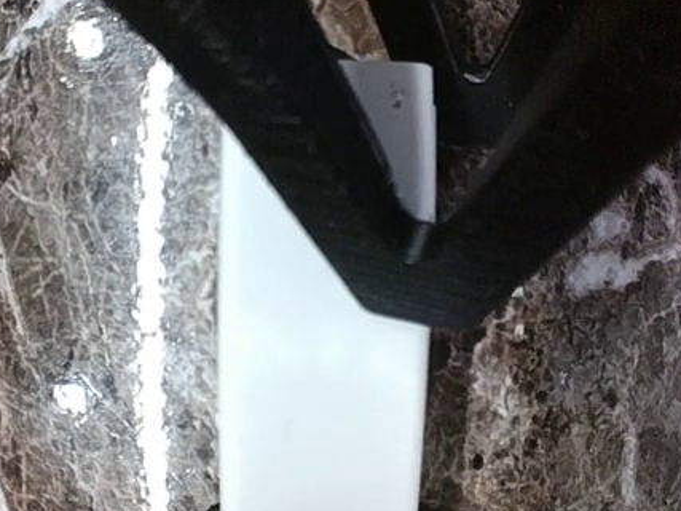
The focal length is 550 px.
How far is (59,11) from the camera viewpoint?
98mm

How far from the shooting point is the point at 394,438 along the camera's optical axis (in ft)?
0.240

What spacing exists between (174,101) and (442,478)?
3.45 inches

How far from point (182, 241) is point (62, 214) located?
0.087 feet

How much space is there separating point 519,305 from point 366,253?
0.048m

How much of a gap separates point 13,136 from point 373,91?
0.079 meters

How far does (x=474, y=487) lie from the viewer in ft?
0.316

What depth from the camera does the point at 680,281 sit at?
9.4 centimetres

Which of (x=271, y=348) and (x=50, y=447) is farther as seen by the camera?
(x=50, y=447)

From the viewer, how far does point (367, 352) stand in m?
0.073

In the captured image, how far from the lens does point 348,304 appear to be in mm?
72

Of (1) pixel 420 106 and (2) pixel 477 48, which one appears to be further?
(2) pixel 477 48

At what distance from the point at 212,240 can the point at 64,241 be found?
0.031 metres

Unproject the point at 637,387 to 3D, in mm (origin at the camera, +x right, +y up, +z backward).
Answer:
(59, -26, -95)

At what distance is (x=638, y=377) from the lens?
0.095 m

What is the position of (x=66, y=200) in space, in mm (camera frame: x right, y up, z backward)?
(-54, 11, -99)

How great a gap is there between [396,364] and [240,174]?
0.033 meters

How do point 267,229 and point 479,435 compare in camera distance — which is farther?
point 479,435

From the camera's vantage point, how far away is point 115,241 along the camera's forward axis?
0.323ft

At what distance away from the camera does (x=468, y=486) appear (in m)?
0.096

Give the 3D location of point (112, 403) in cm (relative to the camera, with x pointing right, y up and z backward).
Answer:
(-4.5, -2.9, -9.9)
